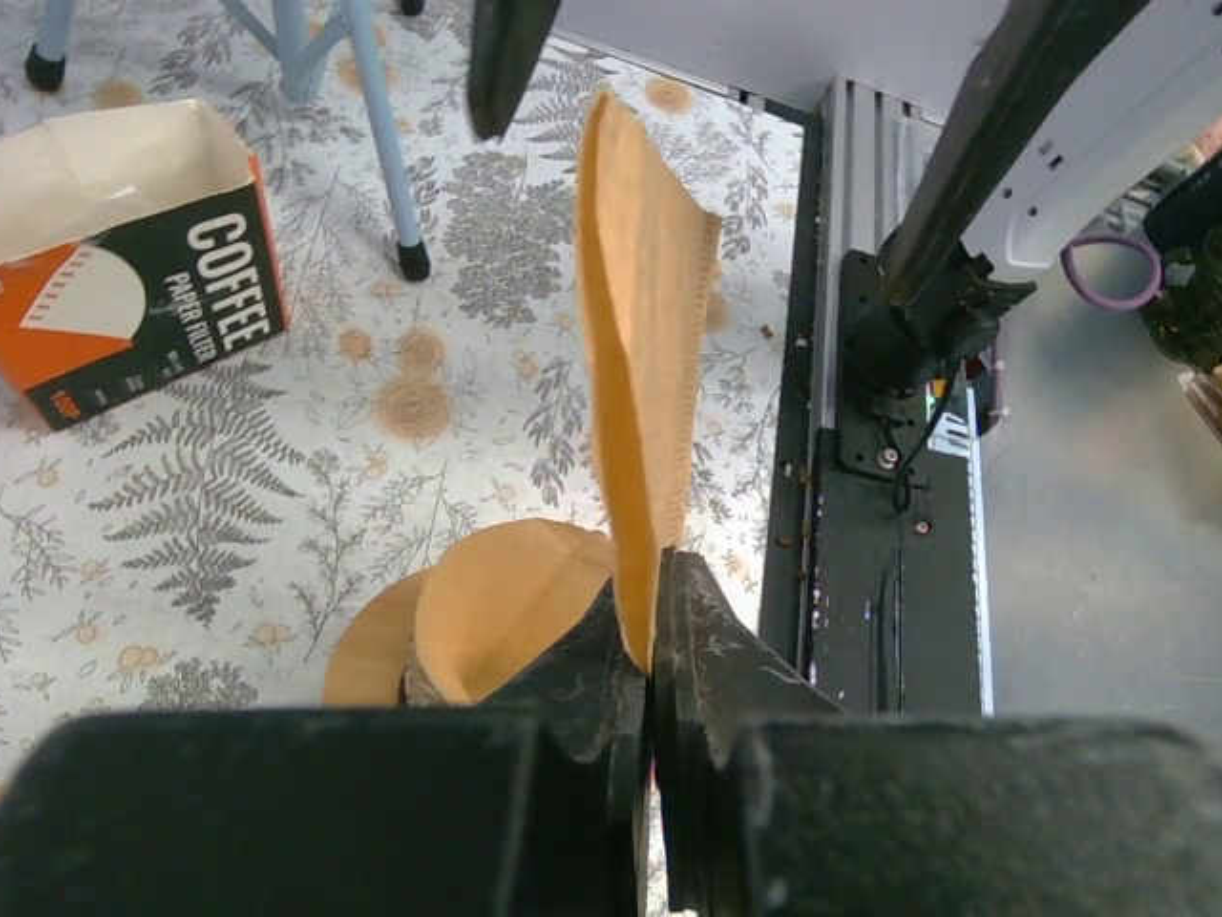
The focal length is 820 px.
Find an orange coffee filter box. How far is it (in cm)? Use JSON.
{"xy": [77, 237], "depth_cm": 34.8}
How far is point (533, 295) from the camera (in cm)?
56.2
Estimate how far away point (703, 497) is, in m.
0.534
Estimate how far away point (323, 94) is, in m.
0.581
